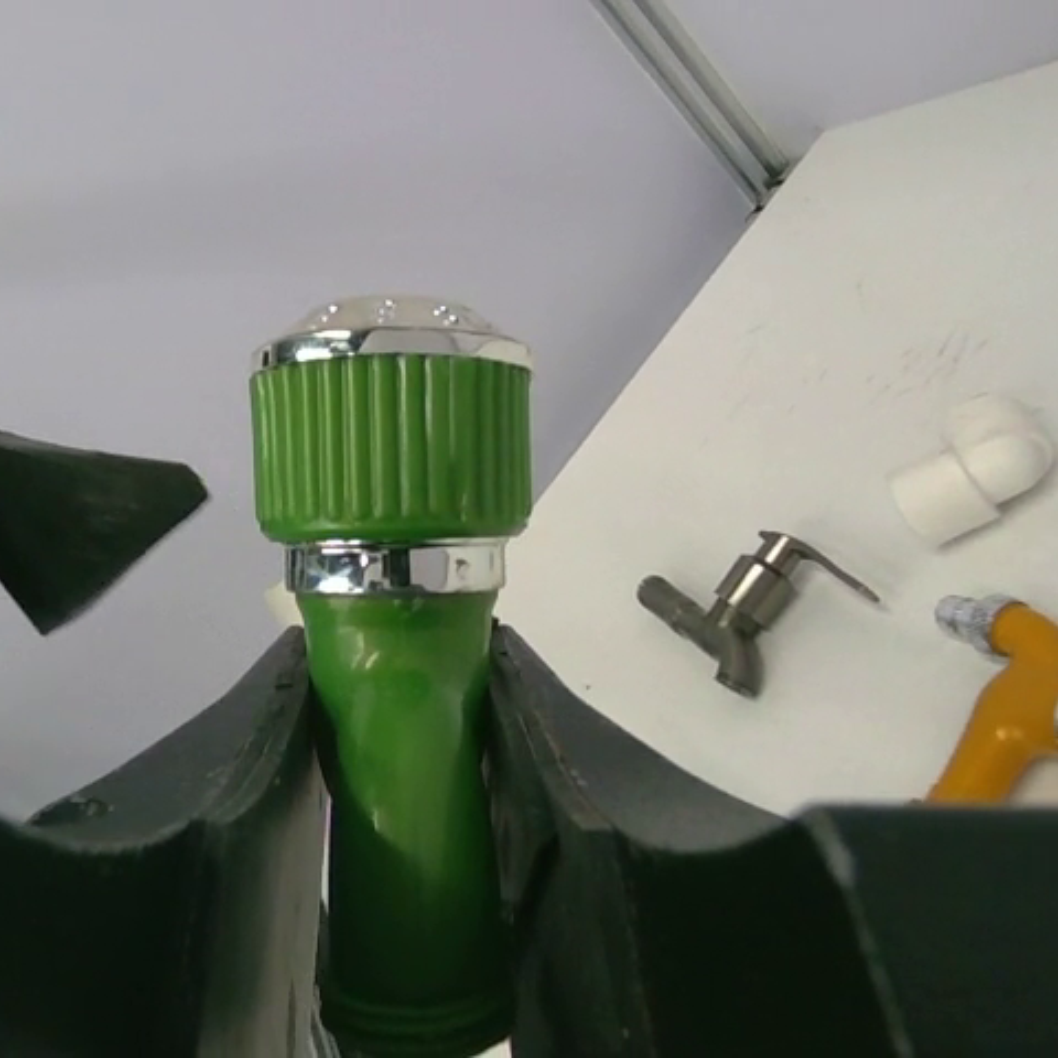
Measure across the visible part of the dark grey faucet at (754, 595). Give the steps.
True size ≈ 7.2 cm
Opposite edges: (693, 642), (814, 550)
Size in the image = √((814 − 693)² + (642 − 550)²) = 152 px
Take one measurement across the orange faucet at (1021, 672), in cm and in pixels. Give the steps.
True size ≈ 6.2 cm
Opposite edges: (1021, 602), (1021, 774)
Size in the image = 774 − 602 = 172 px
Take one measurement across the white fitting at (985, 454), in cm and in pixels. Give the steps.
True size ≈ 6.3 cm
Opposite edges: (913, 527), (1028, 412)
Size in the image = √((1028 − 913)² + (527 − 412)²) = 163 px
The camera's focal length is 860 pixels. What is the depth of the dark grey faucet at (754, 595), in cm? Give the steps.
Depth = focal length × true size ÷ size in the image = 860 × 7.2 ÷ 152 = 40.7 cm
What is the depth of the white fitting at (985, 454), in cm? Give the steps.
Depth = focal length × true size ÷ size in the image = 860 × 6.3 ÷ 163 = 33.2 cm
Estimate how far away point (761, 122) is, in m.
0.71
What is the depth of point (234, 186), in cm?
62.7
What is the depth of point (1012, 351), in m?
0.41
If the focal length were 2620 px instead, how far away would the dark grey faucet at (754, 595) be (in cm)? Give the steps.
Depth = focal length × true size ÷ size in the image = 2620 × 7.2 ÷ 152 = 124.1 cm
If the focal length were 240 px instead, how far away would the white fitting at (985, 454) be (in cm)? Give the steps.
Depth = focal length × true size ÷ size in the image = 240 × 6.3 ÷ 163 = 9.3 cm
